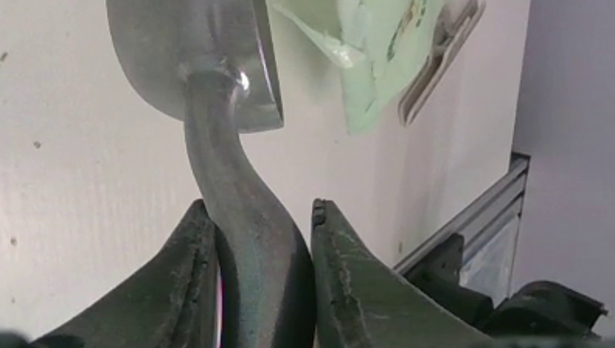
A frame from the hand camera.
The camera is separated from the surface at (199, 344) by 10 cm.
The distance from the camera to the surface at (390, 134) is 51 cm.
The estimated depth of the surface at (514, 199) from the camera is 82 cm.
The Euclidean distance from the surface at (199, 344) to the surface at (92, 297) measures 22 cm.
